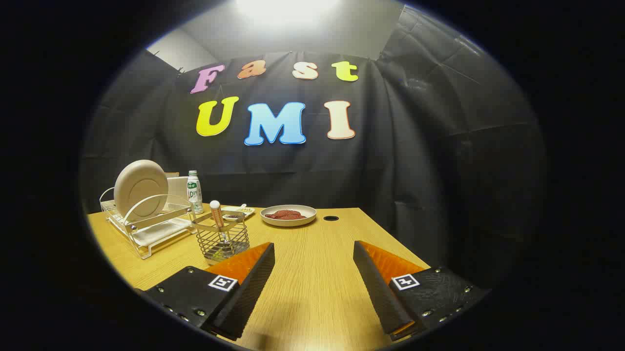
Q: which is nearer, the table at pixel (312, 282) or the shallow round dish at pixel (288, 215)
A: the table
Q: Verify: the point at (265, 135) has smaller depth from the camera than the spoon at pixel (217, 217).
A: no
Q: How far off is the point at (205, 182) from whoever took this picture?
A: 78.3 centimeters
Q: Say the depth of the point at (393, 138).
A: 81.9 centimeters
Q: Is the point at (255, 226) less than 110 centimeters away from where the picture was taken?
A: yes
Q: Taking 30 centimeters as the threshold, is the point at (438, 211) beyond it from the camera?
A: yes
